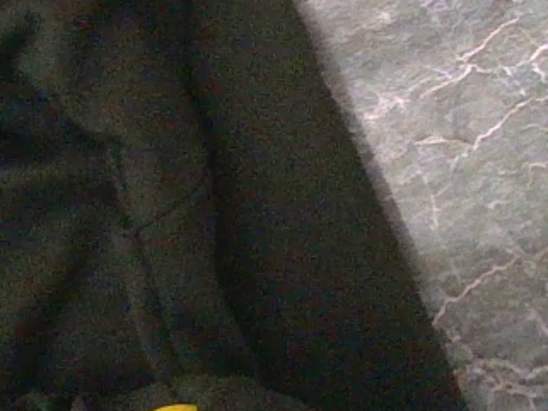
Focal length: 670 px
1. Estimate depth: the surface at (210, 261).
approx. 12.7 cm
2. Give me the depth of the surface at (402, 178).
approx. 11.8 cm
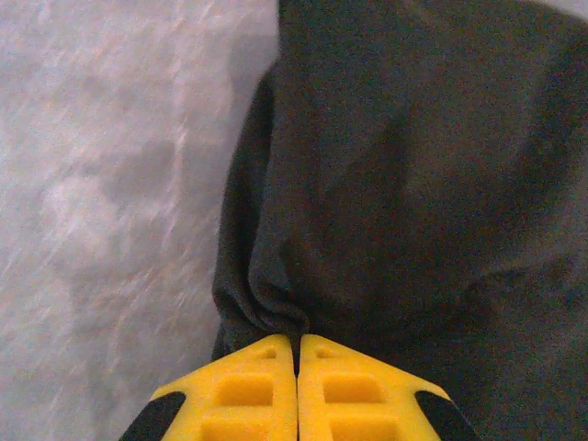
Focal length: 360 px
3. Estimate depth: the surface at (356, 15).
approx. 10.9 cm
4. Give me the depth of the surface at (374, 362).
approx. 7.5 cm
